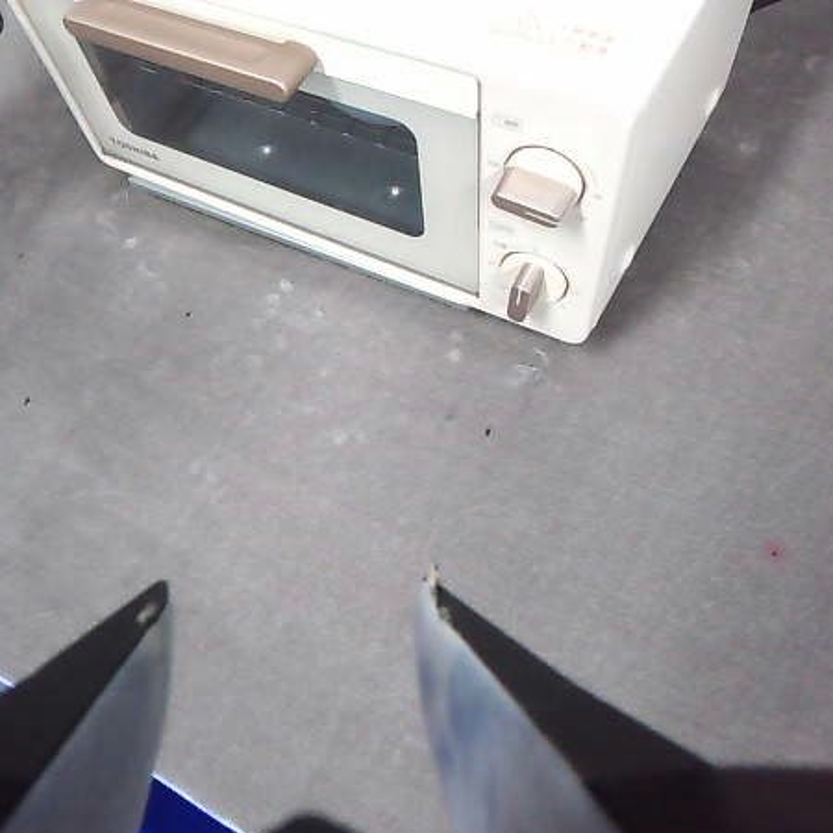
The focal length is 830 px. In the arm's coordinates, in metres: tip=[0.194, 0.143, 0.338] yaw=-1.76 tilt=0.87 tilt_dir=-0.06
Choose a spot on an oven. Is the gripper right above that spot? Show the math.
Oven: at (578, 95)
Where the gripper would land: (385, 797)
Offset right in the picture ≈ 0.092 m
Offset up in the picture ≈ 0.231 m
Picture right, in the arm's axes = (cos(yaw), sin(yaw)) = (cos(-1.76), sin(-1.76)) = (-0.188, -0.982)
Picture up, in the arm's axes = (-sin(yaw), cos(yaw)) = (0.982, -0.188)
Move = offset right · picture right + offset up · picture up = 0.092 · (-0.188, -0.982) + 0.231 · (0.982, -0.188) = (0.210, -0.134) m
Target = tip + move = (0.194, 0.143) + (0.210, -0.134) = (0.404, 0.009) m
Length of the move = √(0.210² + (-0.134)²) = 0.249 m
Lined up (within 0.02 m)? 0.249 ≥ 0.02, so no
